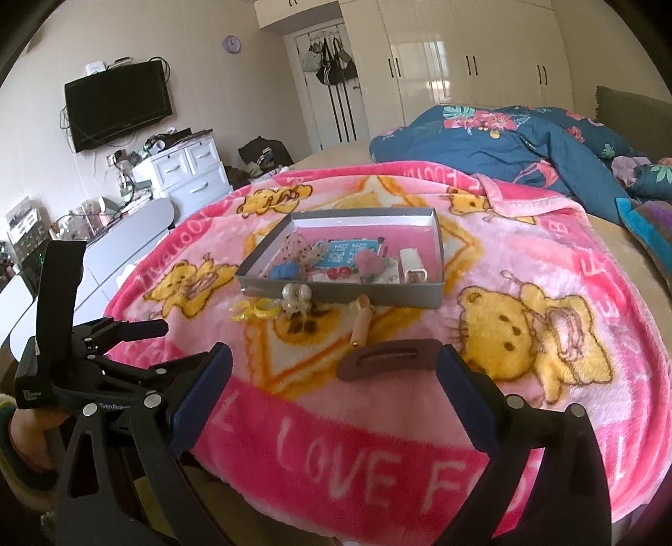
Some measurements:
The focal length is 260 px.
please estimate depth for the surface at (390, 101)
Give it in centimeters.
Somewhere near 218.2 cm.
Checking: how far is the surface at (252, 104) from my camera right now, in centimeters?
I'd say 214.8 cm.
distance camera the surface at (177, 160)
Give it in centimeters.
Somewhere near 123.9 cm.
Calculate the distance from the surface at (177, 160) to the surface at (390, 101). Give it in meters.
It's about 2.119 m.
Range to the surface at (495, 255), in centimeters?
About 35.3 cm.
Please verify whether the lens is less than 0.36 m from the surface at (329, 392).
Yes
